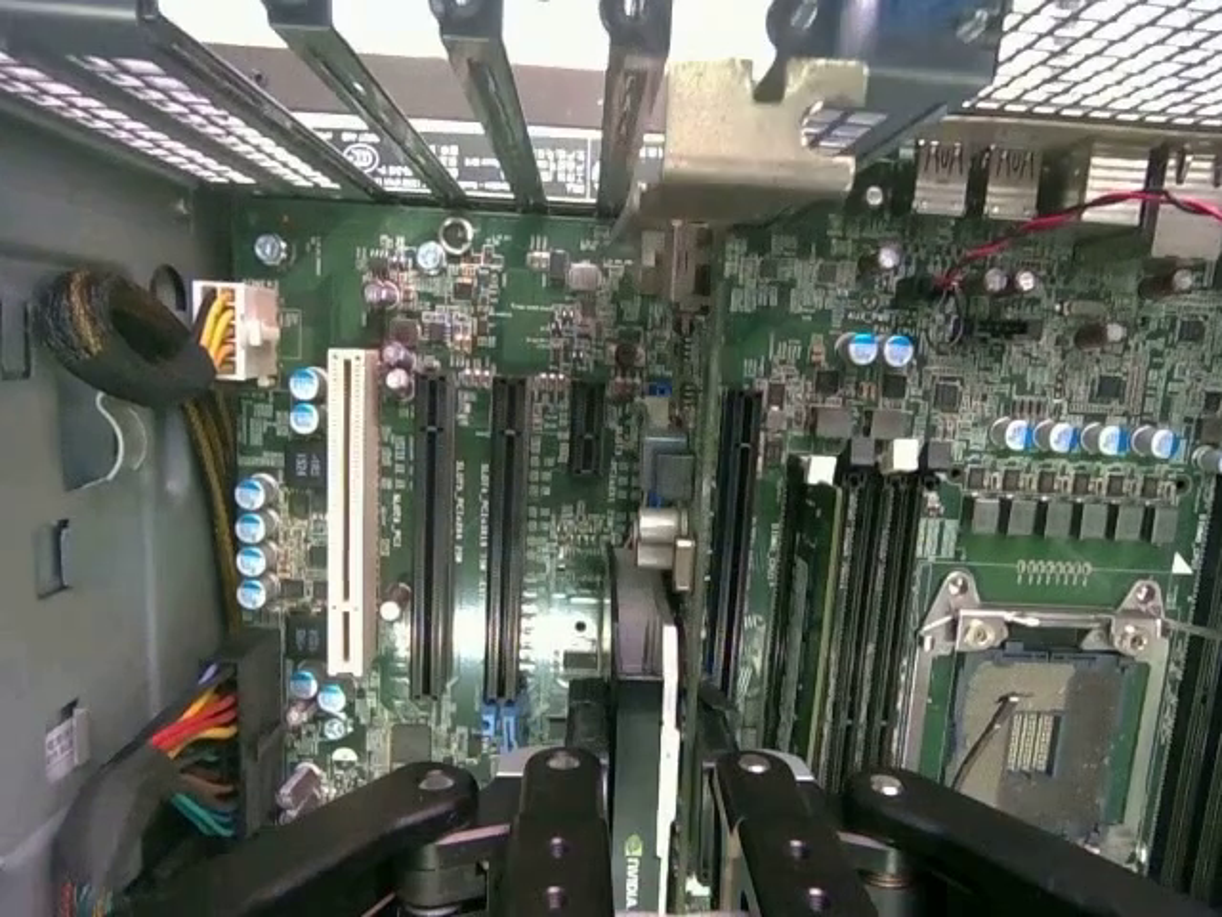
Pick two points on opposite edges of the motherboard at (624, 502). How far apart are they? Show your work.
True span ≈ 27.0 cm
Edges: (243, 469), (1200, 553)
Apparent span = √((1200 − 243)² + (553 − 469)²) = 961 px
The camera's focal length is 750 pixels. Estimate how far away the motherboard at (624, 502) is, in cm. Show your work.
Depth = focal length × true span ÷ apparent span = 750 × 27.0 ÷ 961 = 21.1 cm
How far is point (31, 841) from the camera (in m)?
0.143
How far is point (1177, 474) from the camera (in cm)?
21.0
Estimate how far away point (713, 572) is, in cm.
20.7
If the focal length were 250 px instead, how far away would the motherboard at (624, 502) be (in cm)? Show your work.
Depth = focal length × true span ÷ apparent span = 250 × 27.0 ÷ 961 = 7.0 cm
